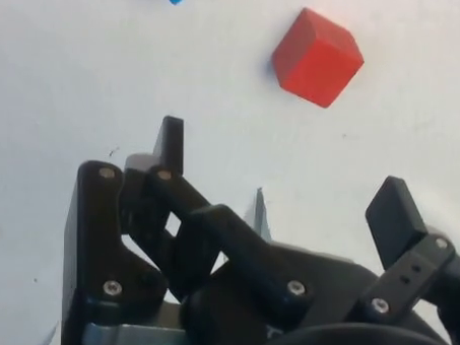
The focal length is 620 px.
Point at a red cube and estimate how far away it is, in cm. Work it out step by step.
Location: (318, 57)
Endpoints: (294, 93), (339, 26)
Apparent size = sqrt((339 - 294)**2 + (93 - 26)**2) = 81 px
Physical size ~ 6.6 cm
Distance = focal length * physical size / apparent size = 620 * 6.6 / 81 = 50.5 cm
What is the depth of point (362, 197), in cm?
66.5
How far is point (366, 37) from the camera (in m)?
0.530
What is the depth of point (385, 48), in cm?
53.9
